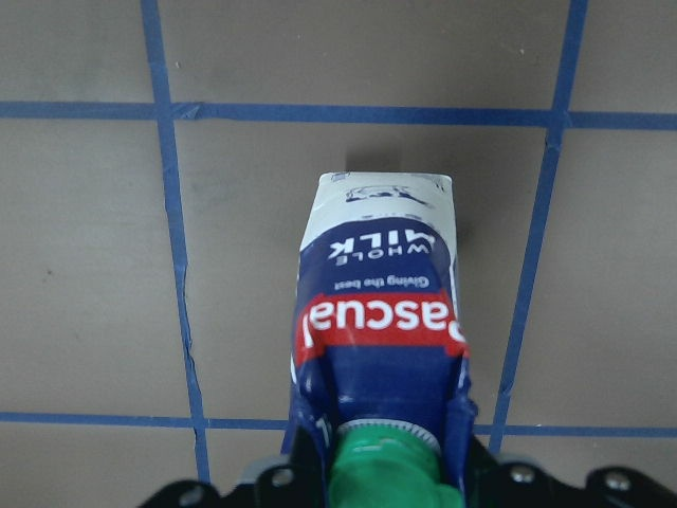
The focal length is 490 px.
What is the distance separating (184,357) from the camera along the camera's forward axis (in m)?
0.37

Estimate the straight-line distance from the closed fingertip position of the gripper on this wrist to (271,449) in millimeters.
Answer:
269

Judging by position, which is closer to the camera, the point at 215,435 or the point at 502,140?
the point at 502,140

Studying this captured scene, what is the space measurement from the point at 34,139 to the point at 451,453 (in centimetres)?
30.8

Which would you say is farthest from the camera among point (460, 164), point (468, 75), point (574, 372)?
point (574, 372)

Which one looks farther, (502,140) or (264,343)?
(264,343)

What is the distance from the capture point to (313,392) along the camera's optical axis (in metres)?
0.13

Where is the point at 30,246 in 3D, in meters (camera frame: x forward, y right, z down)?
(0.333, -0.211, -0.005)

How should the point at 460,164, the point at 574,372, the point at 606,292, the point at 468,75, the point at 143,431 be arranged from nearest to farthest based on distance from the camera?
1. the point at 468,75
2. the point at 460,164
3. the point at 606,292
4. the point at 574,372
5. the point at 143,431

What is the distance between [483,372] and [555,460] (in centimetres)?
11.1

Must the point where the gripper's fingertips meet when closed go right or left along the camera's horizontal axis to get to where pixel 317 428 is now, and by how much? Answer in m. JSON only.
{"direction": "left", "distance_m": 0.018}

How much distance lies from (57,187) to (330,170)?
176 mm

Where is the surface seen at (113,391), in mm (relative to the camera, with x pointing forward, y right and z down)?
(380, -176, 106)

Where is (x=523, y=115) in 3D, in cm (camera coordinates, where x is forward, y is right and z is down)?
(29.4, 10.9, -8.3)

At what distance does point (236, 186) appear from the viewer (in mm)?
314

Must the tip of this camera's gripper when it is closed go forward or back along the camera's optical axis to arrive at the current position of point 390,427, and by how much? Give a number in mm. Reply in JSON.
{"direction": "back", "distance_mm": 32}

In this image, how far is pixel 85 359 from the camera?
0.37 metres

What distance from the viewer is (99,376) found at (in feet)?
1.23

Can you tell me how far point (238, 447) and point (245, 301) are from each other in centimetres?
13.6

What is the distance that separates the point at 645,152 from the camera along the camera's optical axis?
0.989ft

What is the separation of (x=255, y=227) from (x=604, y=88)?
0.23 m

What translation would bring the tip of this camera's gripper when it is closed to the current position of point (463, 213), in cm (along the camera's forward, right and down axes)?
(15.9, 6.8, -8.4)

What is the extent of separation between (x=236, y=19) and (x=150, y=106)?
2.87 inches

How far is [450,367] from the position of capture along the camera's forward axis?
13.1 centimetres

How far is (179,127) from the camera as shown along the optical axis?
0.30 m

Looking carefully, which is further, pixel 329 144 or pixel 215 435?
pixel 215 435

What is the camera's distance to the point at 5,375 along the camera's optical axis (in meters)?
0.38
